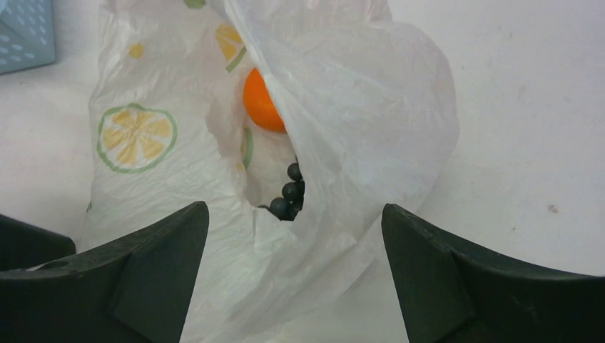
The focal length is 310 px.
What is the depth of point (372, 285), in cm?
31.3
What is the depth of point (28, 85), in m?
0.359
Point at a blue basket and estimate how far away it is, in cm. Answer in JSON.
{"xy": [34, 17], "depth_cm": 33.6}
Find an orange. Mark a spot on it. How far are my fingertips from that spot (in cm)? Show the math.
Where the fingertips would meet: pixel (293, 209), depth ~ 14.9 cm
Orange: pixel (259, 106), depth ~ 31.2 cm
Forward = object depth - fingertip depth = 31.2 - 14.9 = 16.3 cm
Right of the fingertips ~ -3.8 cm
Down from the fingertips ~ -8.3 cm
Straight-line distance = sqrt(forward**2 + right**2 + down**2) = sqrt(16.3**2 + (-3.8)**2 + (-8.3)**2) = 18.7 cm
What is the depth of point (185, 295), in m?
0.117
